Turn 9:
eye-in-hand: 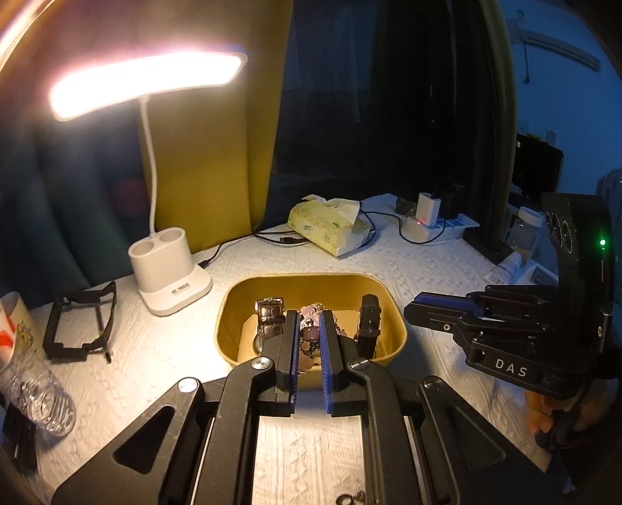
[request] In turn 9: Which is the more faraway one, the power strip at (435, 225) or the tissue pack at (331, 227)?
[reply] power strip
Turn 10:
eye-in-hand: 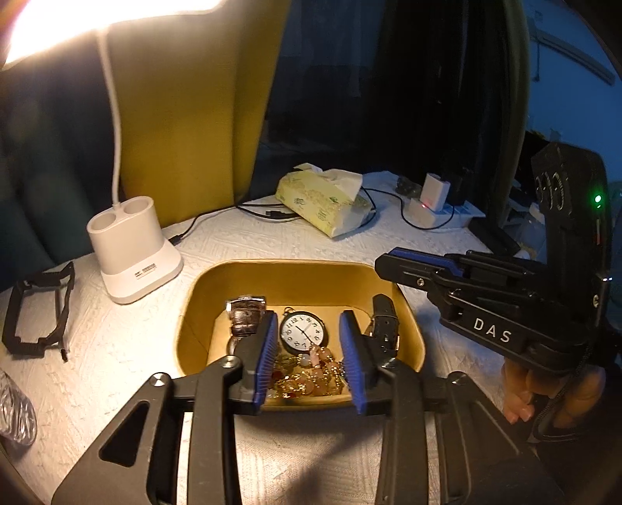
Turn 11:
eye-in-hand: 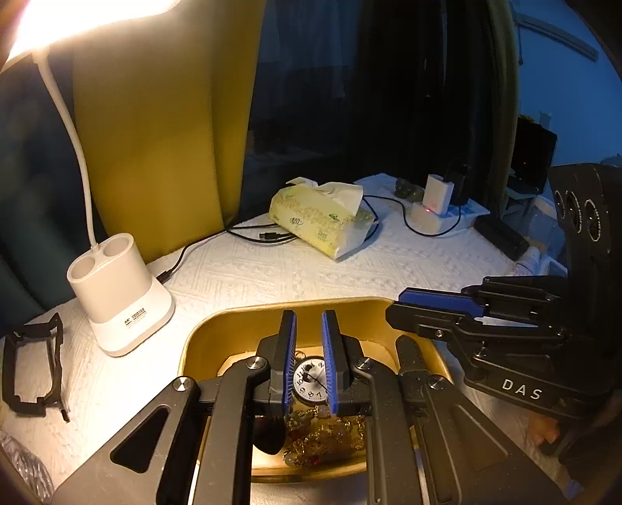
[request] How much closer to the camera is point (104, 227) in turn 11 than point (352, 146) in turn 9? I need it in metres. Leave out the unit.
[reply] 0.365
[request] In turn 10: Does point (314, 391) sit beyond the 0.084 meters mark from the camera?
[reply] yes
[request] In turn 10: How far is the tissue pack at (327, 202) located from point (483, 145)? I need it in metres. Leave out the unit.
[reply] 0.821
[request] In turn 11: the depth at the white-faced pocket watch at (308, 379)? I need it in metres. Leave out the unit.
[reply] 0.160
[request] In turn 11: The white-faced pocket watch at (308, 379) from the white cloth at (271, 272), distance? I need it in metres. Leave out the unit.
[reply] 0.146
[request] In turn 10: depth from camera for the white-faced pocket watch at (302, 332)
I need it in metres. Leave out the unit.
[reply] 0.191
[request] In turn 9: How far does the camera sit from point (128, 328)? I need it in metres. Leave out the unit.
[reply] 0.231
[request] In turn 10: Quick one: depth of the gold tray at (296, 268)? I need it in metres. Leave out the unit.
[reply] 0.202
